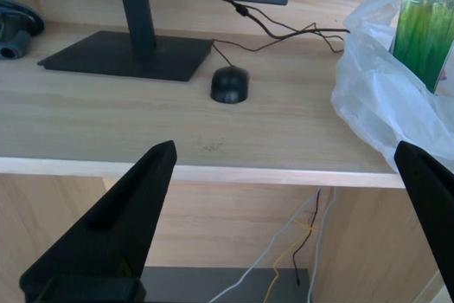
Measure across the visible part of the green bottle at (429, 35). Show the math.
Actual span ~ 5.9 cm
Edges: (397, 21), (452, 45)
Apparent span = sqrt((452 - 397)**2 + (45 - 21)**2) = 60 px
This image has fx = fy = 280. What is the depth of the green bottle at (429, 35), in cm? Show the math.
Depth = focal length * actual span / apparent span = 280 * 5.9 / 60 = 27.5 cm
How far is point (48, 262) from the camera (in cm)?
6.7
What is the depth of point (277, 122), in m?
0.343
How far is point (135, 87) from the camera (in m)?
0.390
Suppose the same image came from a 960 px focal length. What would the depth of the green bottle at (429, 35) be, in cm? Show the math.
Depth = focal length * actual span / apparent span = 960 * 5.9 / 60 = 94.4 cm
